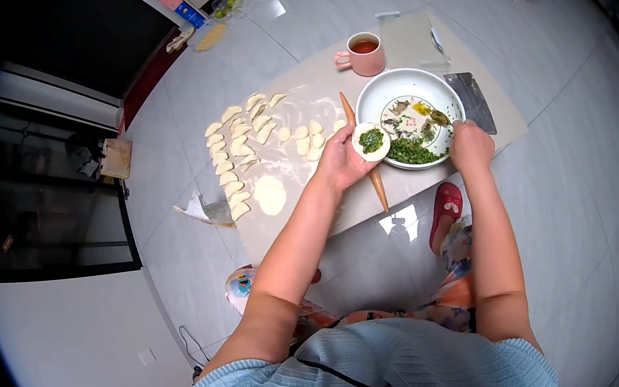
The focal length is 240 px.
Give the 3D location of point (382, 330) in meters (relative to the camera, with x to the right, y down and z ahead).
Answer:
(0.111, 0.213, 0.305)

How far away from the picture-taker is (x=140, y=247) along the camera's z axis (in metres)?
1.369

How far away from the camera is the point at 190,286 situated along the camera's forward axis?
3.749 feet

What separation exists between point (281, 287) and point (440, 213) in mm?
624

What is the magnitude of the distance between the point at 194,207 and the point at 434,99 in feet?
2.736

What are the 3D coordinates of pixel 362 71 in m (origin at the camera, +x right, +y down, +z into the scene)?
(0.132, -0.319, 0.540)

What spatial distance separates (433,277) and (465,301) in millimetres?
468

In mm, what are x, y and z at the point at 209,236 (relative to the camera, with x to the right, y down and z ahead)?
(-505, 210, 1084)

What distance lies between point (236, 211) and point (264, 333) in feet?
1.345

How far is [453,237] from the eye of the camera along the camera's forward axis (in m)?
0.584

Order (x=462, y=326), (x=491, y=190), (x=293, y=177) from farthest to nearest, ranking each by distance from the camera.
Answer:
1. (x=293, y=177)
2. (x=462, y=326)
3. (x=491, y=190)

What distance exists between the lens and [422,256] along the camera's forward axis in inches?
30.02

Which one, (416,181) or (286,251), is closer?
(286,251)

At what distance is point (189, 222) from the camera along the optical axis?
3.702 ft

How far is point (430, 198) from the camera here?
2.535 ft

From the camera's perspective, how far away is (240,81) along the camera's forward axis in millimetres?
1193

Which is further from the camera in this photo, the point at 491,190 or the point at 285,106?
the point at 285,106

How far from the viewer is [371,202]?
0.507m

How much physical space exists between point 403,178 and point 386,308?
57.7cm

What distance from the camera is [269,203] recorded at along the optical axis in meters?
0.597

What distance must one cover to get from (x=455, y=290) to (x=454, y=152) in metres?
0.269

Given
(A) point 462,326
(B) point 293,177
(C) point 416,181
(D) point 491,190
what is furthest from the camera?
(B) point 293,177

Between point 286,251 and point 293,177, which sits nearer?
point 286,251
